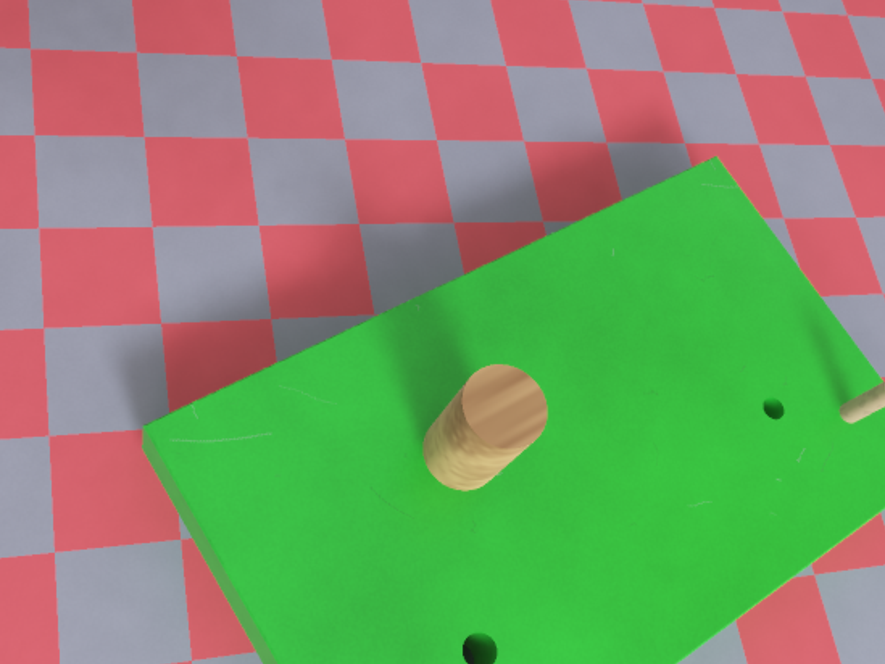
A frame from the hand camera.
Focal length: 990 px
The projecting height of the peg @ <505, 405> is 3.1 cm.
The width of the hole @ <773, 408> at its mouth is 0.6 cm.
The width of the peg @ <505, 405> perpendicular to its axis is 1.9 cm.
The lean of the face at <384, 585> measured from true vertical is 90 deg.
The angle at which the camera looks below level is 60 deg.
